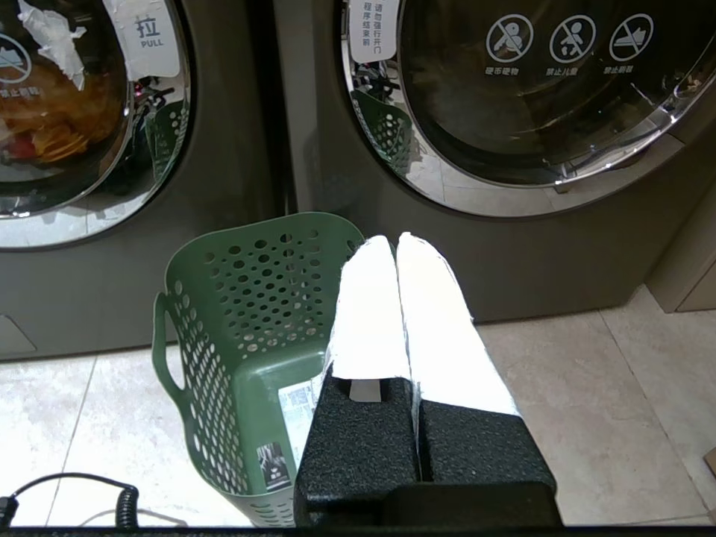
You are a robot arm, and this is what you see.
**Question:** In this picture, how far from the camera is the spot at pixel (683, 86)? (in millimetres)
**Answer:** 640 millimetres

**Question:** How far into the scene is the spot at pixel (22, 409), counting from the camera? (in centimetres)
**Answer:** 85.0 centimetres

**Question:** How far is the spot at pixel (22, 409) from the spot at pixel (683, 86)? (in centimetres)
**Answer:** 112.7 centimetres

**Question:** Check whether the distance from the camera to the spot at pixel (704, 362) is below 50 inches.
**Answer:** yes

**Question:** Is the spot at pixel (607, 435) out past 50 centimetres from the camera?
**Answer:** yes

